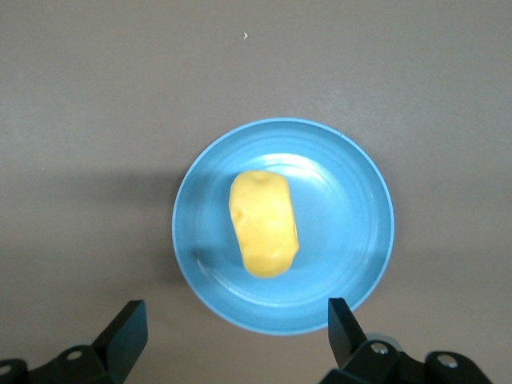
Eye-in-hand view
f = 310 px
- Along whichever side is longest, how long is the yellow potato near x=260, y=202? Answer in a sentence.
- The length of the yellow potato near x=260, y=202 is about 8.9 centimetres.
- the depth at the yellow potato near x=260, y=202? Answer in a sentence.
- As far as I can tell, the yellow potato near x=260, y=202 is 24.6 centimetres from the camera.
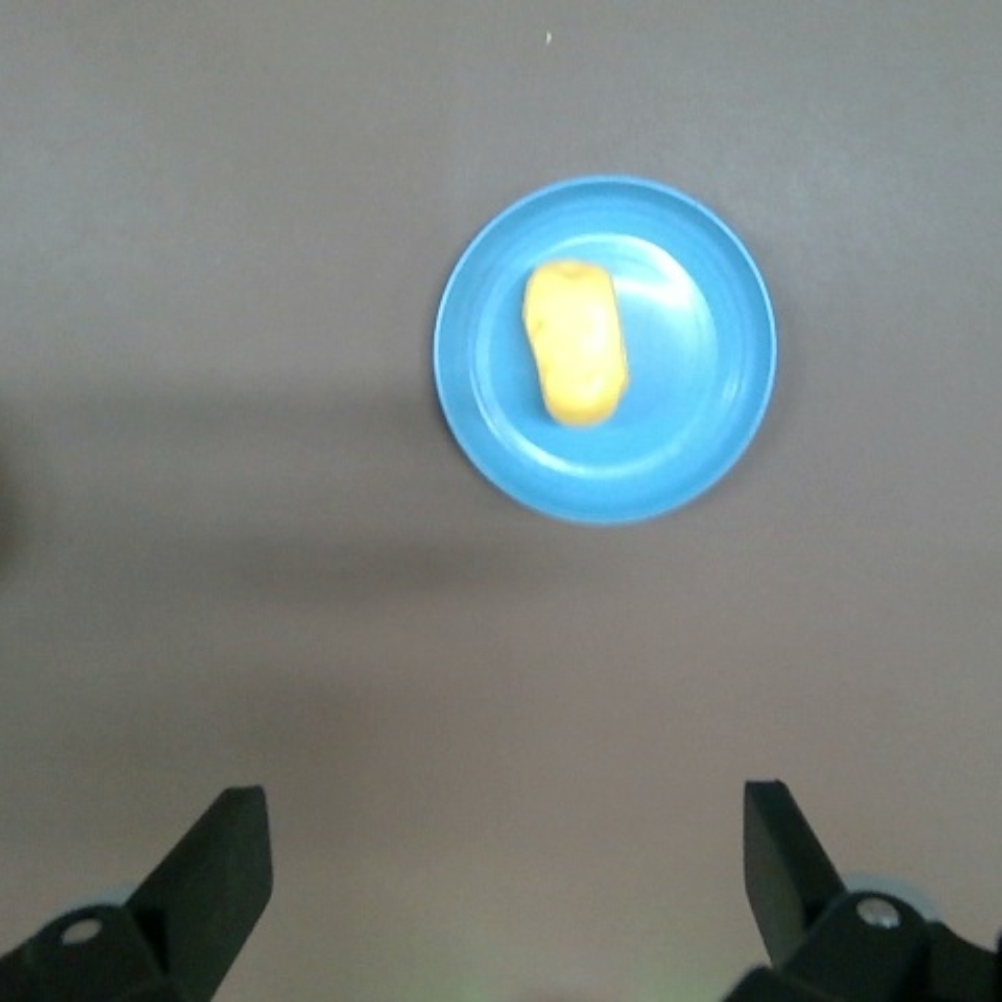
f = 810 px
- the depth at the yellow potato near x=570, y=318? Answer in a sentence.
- As far as I can tell, the yellow potato near x=570, y=318 is 43.0 centimetres from the camera.
